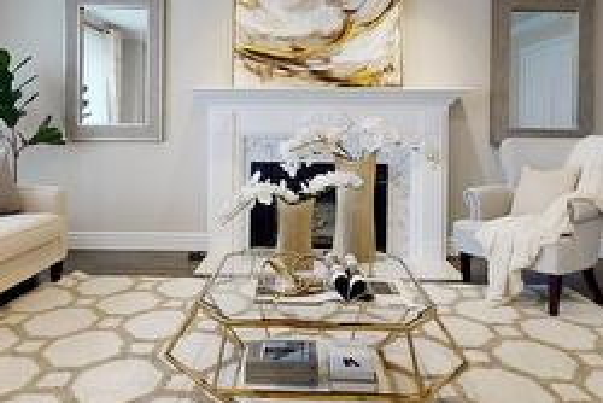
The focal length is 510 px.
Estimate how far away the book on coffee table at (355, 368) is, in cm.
176.9
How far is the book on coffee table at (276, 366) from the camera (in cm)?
171.0
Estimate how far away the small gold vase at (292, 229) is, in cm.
203.3
